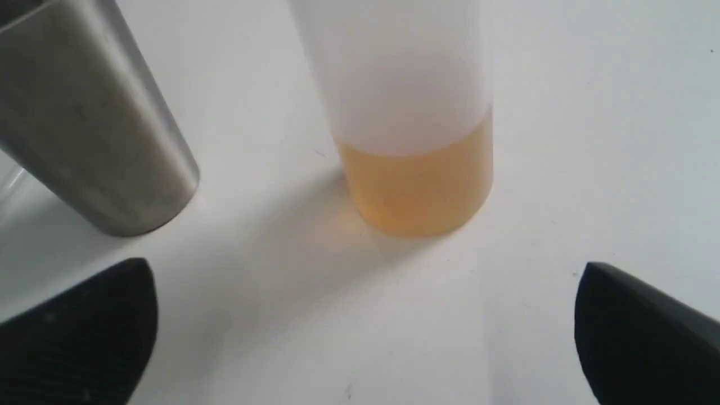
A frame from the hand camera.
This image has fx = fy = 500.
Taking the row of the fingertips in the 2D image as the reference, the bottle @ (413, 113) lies above it.
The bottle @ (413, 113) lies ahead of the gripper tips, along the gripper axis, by 57 mm.
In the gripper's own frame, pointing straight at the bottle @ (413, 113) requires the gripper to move up.
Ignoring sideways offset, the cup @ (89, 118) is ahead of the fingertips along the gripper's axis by 86 mm.
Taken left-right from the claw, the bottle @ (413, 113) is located 14 mm to the right.
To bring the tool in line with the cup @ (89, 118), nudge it left.
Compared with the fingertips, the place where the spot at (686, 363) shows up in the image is lower.
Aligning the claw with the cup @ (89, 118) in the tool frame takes 106 mm to the left and 24 mm up.
